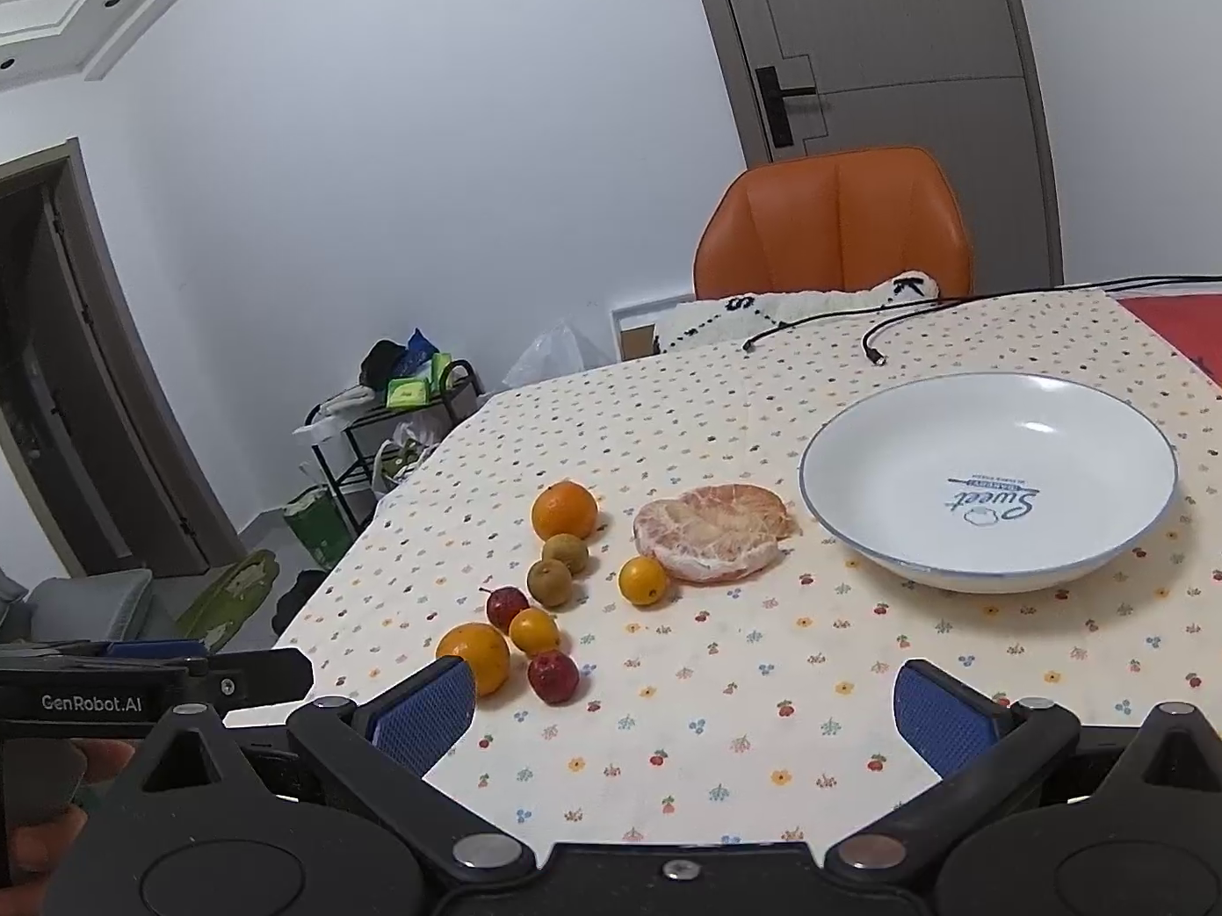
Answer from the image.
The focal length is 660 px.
Query: Estimate depth: the pale peeled segment @ (713,533). Measure in mm.
Result: Roughly 362 millimeters.
Query: check: width of the pale peeled segment @ (713,533) < 70 millimeters?
Result: No.
Query: How far does the white plate lie from the point of view of this shot? Measure in mm.
Result: Roughly 357 millimeters.
